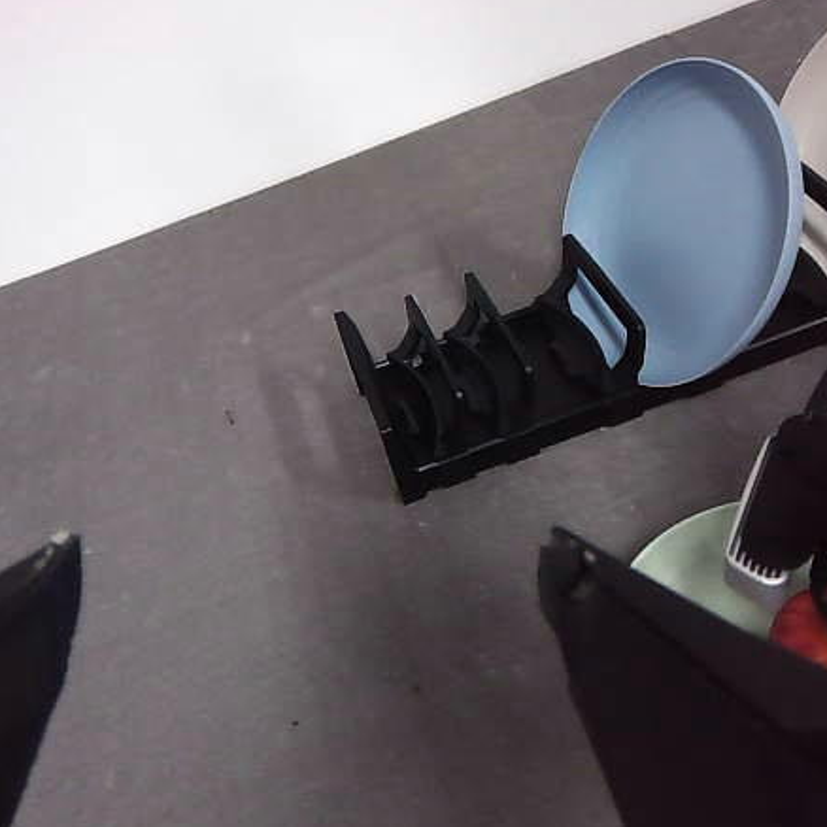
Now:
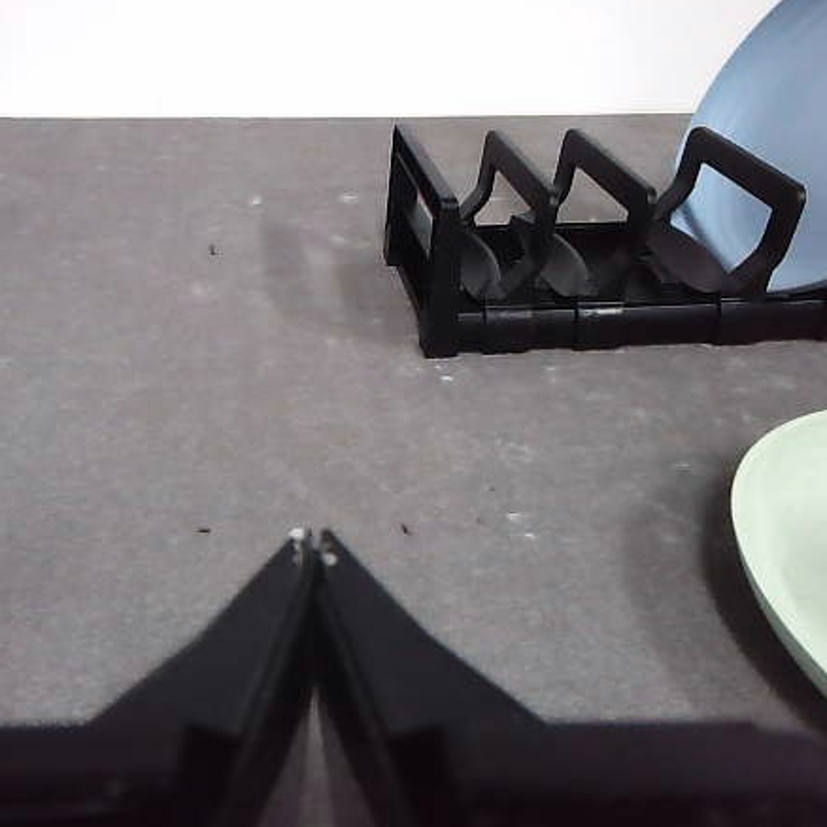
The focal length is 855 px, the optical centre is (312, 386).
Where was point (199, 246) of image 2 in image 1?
[219, 416]
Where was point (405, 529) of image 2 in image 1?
[416, 688]
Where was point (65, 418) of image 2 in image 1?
[184, 643]
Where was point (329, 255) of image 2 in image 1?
[316, 396]
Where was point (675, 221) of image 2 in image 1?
[570, 302]
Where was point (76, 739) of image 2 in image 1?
on the gripper
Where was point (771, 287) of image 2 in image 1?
[640, 382]
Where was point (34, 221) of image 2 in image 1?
[93, 424]
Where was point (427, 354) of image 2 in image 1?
[405, 500]
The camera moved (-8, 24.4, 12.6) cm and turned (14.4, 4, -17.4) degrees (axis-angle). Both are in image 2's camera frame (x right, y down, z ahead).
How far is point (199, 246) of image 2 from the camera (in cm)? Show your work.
In image 1: (219, 416)
Lens distortion: small
Corrected for the turn = (219, 416) rotated by (-14.4, -4, 17.4) degrees = (116, 595)
Disparity in y = 595 − 246 = 349 px
Pixels from centre = 595 − 386 = 209 px
Depth = (focal length × move down − pixels from centre × move ahead) ÷ disparity = (855 × 24.4 − 209 × 12.6) ÷ 349 = (20862 − 2633.4) ÷ 349 = 18228.6 ÷ 349 = 52.2 cm
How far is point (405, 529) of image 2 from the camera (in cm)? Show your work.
In image 1: (416, 688)
Lens distortion: small
Corrected for the turn = (416, 688) rotated by (-14.4, -4, 17.4) degrees = (223, 966)
Disparity in y = 966 − 529 = 437 px
Pixels from centre = 966 − 386 = 580 px
Depth = (focal length × move down − pixels from centre × move ahead) ÷ disparity = (855 × 24.4 − 580 × 12.6) ÷ 437 = (20862 − 7308) ÷ 437 = 13554 ÷ 437 = 31.0 cm
